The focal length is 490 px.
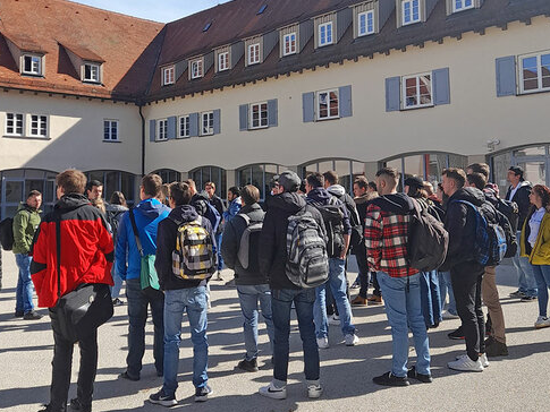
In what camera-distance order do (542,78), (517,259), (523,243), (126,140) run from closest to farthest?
(523,243), (517,259), (542,78), (126,140)

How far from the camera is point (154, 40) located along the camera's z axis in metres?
29.4

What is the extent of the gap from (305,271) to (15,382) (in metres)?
3.05

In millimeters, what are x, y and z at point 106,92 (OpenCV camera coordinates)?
(-8545, -5760, 24274)

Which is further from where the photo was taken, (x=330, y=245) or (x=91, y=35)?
(x=91, y=35)

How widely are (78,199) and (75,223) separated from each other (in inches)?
8.7

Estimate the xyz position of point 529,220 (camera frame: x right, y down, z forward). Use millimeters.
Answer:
(3480, 195, 6892)

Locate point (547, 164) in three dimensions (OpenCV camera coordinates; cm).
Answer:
(795, -121, 1471)

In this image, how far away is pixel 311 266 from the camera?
13.6ft

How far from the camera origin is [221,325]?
6.81 metres

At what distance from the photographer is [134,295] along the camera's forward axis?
4.68 m

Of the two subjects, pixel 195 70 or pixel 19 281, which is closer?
pixel 19 281

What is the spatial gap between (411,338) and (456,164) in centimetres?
1124

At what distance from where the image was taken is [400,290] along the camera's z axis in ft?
15.0

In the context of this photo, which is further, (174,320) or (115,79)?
(115,79)

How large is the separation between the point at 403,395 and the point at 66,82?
76.4 feet

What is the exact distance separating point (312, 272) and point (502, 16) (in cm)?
1394

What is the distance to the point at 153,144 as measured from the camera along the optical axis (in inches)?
1006

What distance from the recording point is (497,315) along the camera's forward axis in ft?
17.5

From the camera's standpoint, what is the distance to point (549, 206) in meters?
6.34

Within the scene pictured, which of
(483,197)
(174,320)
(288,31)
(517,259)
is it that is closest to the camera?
(174,320)

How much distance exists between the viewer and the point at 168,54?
90.5 ft

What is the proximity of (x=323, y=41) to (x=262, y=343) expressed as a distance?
16.1 m
